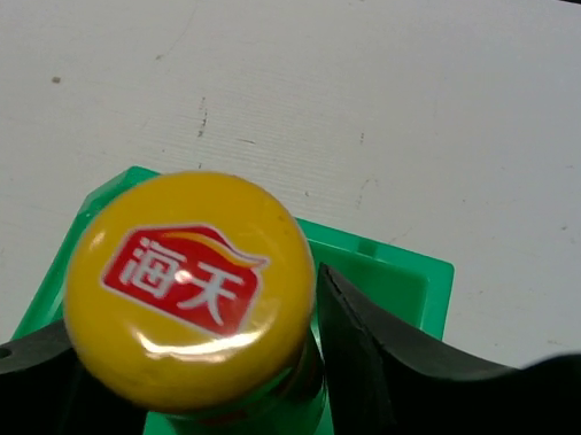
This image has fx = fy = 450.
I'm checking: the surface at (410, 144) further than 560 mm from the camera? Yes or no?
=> No
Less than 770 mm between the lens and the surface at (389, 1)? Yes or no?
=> Yes
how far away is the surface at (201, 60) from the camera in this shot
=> 320 mm
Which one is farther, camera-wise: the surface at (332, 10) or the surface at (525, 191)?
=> The surface at (332, 10)
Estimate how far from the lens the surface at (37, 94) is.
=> 297 mm
